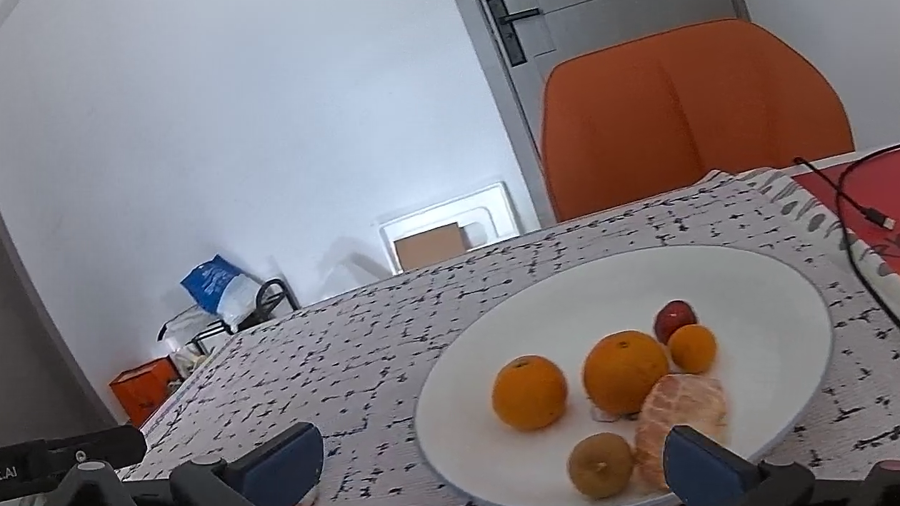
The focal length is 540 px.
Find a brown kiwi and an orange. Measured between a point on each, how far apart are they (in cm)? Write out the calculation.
Brown kiwi: at (600, 465), depth ≈ 19.7 cm
Orange: at (623, 365), depth ≈ 23.4 cm
Offset in the image plane ≈ 3.9 cm
Depth offset = 23.4 - 19.7 = 3.7 cm
Total distance = √(offset in the image plane² + depth offset²) = √(3.9² + 3.7²) = 5.4 cm
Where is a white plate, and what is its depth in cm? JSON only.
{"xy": [770, 323], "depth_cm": 23.7}
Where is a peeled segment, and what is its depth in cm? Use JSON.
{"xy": [679, 397], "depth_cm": 21.5}
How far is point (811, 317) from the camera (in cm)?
20.8
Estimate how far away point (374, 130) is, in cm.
170.2
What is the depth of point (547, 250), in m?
0.478
